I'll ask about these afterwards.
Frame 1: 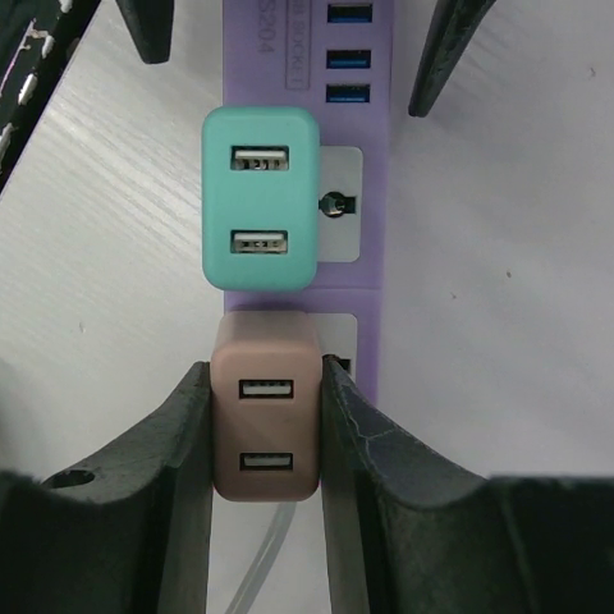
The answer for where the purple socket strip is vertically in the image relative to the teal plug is up.
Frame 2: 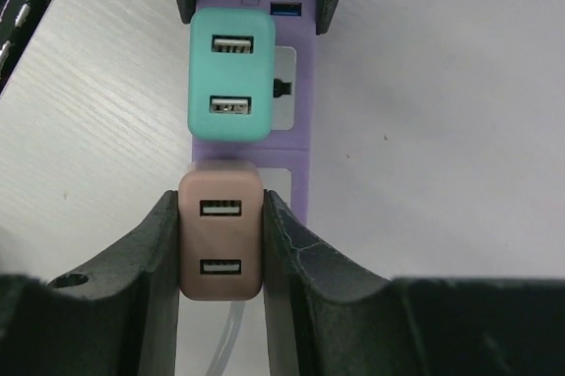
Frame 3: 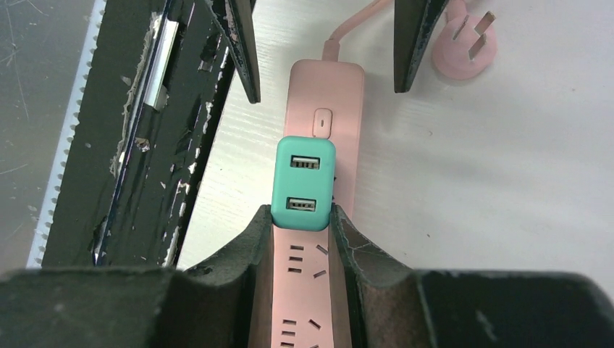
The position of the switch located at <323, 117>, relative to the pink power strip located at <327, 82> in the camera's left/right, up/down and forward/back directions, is 0.2 centimeters left, 2.0 centimeters down and 0.3 centimeters back.
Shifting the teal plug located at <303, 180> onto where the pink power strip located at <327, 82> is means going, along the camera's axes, 1.3 centimeters right, 5.5 centimeters up and 4.5 centimeters forward.
